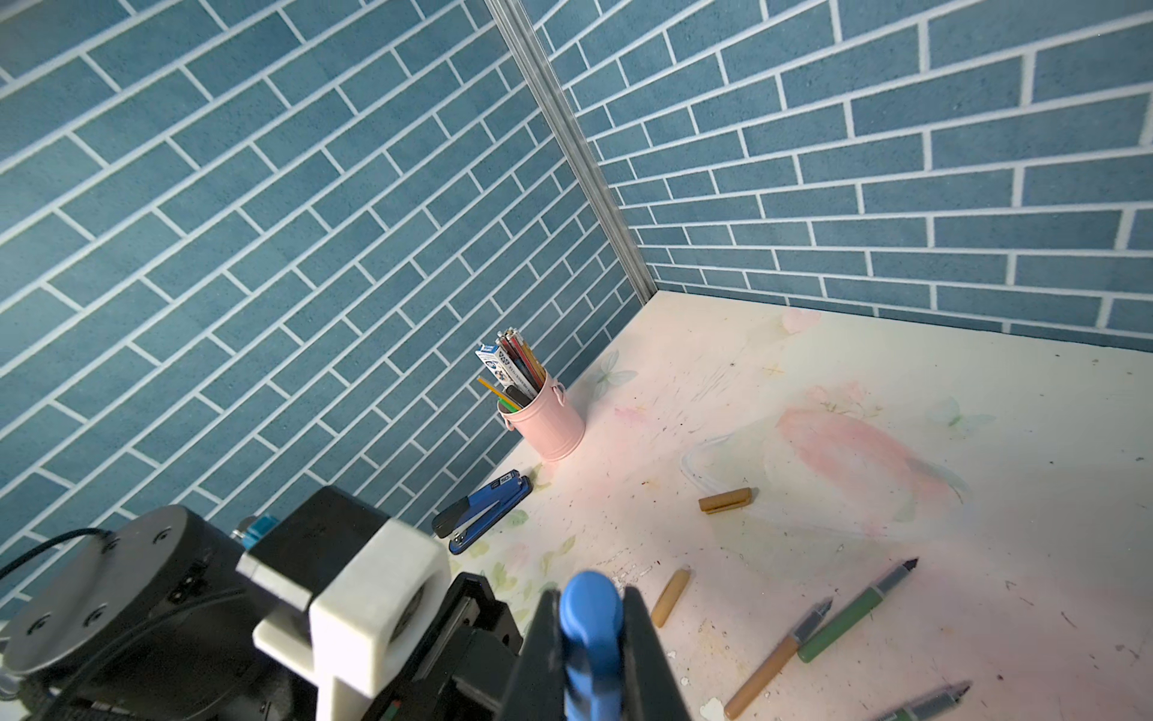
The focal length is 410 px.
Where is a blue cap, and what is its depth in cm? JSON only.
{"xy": [590, 602], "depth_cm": 8.1}
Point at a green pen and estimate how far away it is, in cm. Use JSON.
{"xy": [866, 602], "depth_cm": 33.2}
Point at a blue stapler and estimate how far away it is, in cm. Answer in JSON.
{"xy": [502, 494], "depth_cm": 61.9}
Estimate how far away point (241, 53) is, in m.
0.474
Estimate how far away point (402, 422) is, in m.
0.665
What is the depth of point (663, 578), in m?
0.436
